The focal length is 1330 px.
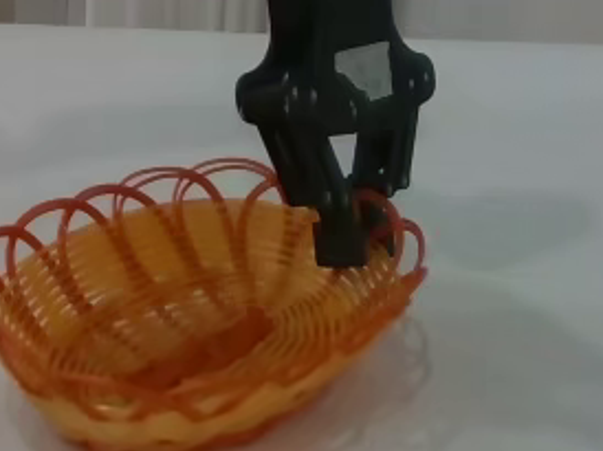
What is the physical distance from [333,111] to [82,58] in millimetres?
387

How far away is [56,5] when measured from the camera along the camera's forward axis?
251.2cm

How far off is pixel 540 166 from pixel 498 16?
939mm

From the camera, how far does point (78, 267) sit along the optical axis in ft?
1.63

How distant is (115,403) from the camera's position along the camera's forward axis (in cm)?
41.7

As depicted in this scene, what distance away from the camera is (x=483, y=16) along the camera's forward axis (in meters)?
1.68

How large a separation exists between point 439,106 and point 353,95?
0.34 metres

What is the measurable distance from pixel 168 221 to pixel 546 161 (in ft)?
0.95

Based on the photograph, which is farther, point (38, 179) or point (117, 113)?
point (117, 113)

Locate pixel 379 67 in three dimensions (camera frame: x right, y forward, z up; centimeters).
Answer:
(2.7, 47.0, 5.5)

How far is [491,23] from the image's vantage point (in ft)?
5.44

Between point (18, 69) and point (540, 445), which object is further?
point (18, 69)

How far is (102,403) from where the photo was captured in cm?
41.6

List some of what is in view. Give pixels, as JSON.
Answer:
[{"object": "orange wire basket", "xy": [196, 309]}]

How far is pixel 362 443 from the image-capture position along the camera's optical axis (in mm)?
453

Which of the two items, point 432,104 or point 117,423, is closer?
point 117,423

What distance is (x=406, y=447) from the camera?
455 millimetres

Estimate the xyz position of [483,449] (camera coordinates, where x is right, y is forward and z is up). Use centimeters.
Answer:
(6.3, 45.9, -7.8)
